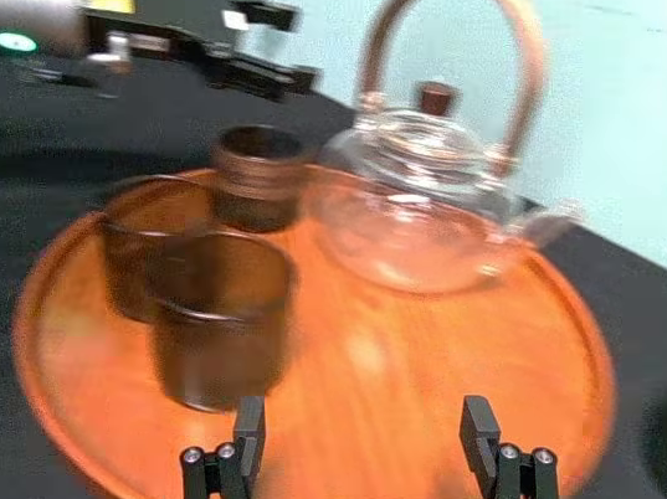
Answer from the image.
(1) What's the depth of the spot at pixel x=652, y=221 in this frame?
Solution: I'd estimate 42.2cm.
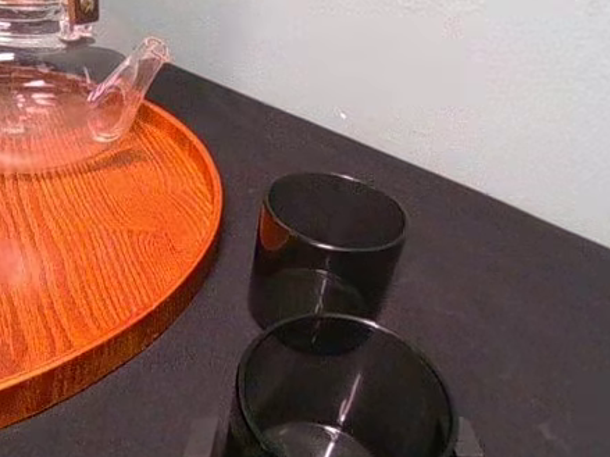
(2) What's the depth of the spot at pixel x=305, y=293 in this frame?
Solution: I'd estimate 23.2cm.
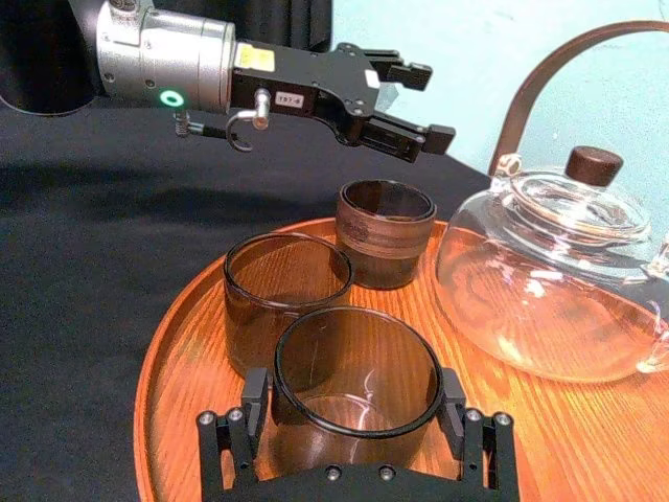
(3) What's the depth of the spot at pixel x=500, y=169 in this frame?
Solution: I'd estimate 27.8cm.
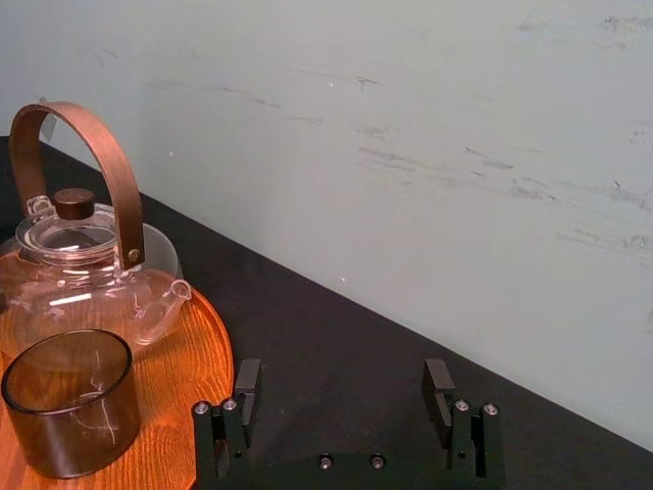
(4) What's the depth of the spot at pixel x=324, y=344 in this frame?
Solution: I'd estimate 37.8cm.
